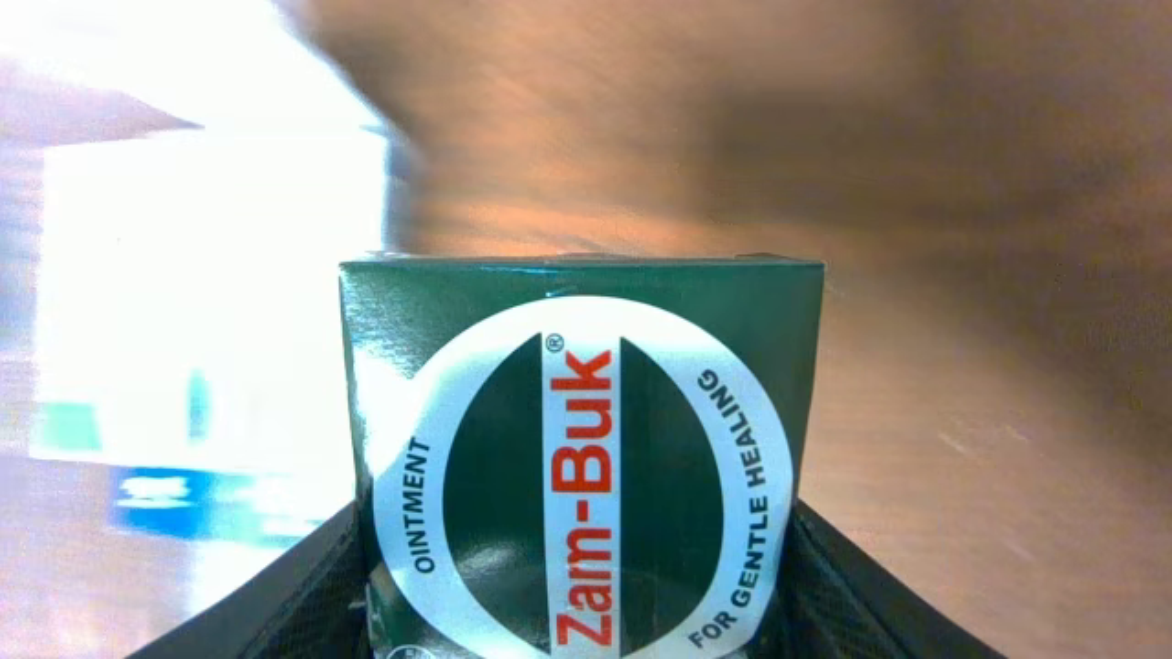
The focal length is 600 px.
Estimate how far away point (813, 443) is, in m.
0.225
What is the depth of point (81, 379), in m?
0.283
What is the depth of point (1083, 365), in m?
0.209
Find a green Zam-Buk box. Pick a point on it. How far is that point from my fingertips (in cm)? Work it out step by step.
Where the fingertips would meet: at (579, 545), depth: about 9.5 cm
Green Zam-Buk box: at (579, 387), depth: about 6.9 cm
Ahead = object depth - fingertip depth = 6.9 - 9.5 = -2.6 cm
Right of the fingertips: about 0.0 cm
Down from the fingertips: about -2.8 cm
Straight-line distance = sqrt(ahead^2 + right^2 + down^2) = sqrt((-2.6)^2 + 0.0^2 + (-2.8)^2) = 3.8 cm
